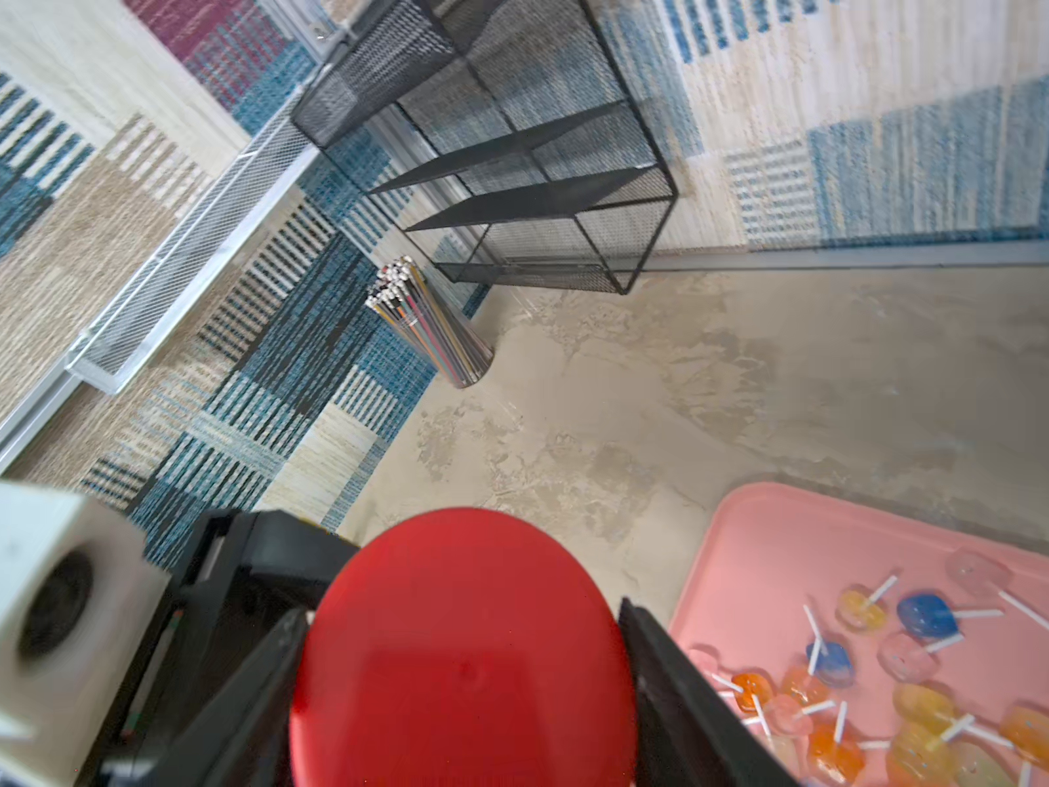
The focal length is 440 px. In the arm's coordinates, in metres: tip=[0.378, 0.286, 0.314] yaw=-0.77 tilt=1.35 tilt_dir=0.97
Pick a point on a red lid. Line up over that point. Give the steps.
Red lid: at (466, 667)
Going straight down, the gripper lands at: (468, 641)
Gap right in the image ~ 0.008 m
Gap up in the image ~ -0.010 m
Image right, in the arm's axes = (cos(yaw), sin(yaw)) = (cos(-0.77), sin(-0.77)) = (0.718, -0.696)
Image up, in the arm's axes = (-sin(yaw), cos(yaw)) = (0.696, 0.718)
Move = gap right * image right + gap up * image up = 0.008 * (0.718, -0.696) + (-0.010) * (0.696, 0.718) = (-0.001, -0.013) m
Goal = tip + move = (0.378, 0.286) + (-0.001, -0.013) = (0.377, 0.273) m
Length of the move = sqrt((-0.001)**2 + (-0.013)**2) = 0.013 m
Lined up before moving (within 0.02 m)? 0.013 < 0.02, so yes
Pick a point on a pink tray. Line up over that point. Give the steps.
Pink tray: at (794, 545)
Going straight down, the gripper lands at: (468, 641)
Gap right in the image ~ 0.070 m
Gap up in the image ~ 0.128 m
Image right, in the arm's axes = (cos(yaw), sin(yaw)) = (cos(-0.77), sin(-0.77)) = (0.718, -0.696)
Image up, in the arm's axes = (-sin(yaw), cos(yaw)) = (0.696, 0.718)
Move = gap right * image right + gap up * image up = 0.070 * (0.718, -0.696) + 0.128 * (0.696, 0.718) = (0.139, 0.043) m
Goal = tip + move = (0.378, 0.286) + (0.139, 0.043) = (0.517, 0.329) m
Length of the move = sqrt(0.139**2 + 0.043**2) = 0.145 m
Lined up before moving (within 0.02 m)? 0.145 >= 0.02, so no
